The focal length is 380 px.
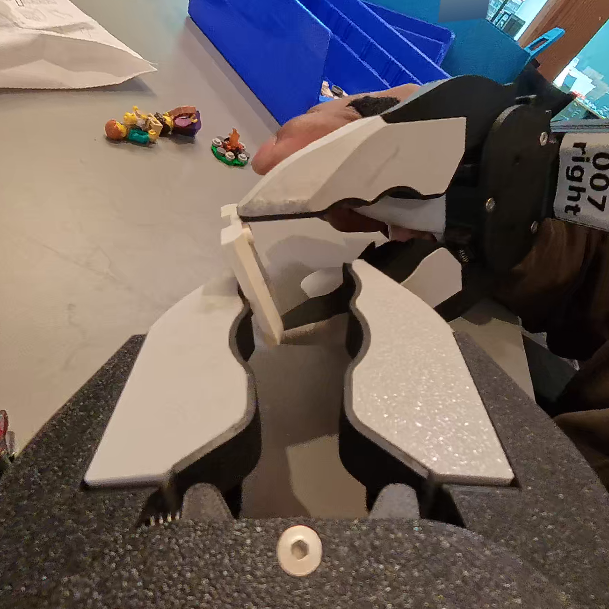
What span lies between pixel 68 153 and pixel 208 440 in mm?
246

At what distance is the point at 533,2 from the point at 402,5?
5.117m

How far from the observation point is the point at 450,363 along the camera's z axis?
8.5cm

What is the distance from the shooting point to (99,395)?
0.077 meters

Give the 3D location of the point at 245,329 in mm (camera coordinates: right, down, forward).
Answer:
(-16, 7, 101)

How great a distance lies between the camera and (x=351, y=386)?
80 millimetres

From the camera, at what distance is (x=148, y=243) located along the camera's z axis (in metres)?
0.220

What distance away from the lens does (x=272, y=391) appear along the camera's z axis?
197 millimetres

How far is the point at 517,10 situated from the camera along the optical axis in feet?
14.099

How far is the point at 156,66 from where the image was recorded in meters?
0.358

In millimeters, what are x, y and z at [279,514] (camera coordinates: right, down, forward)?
(-11, 90, 163)

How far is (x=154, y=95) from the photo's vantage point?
12.74 inches

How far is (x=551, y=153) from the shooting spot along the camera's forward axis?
0.170 metres

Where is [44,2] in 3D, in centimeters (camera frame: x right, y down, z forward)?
(-22.3, -25.9, 31.6)

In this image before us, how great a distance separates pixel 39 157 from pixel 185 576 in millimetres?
257

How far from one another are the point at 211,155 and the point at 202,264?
125 millimetres

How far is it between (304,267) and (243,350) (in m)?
0.176

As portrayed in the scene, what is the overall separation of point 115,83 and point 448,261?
29.7cm
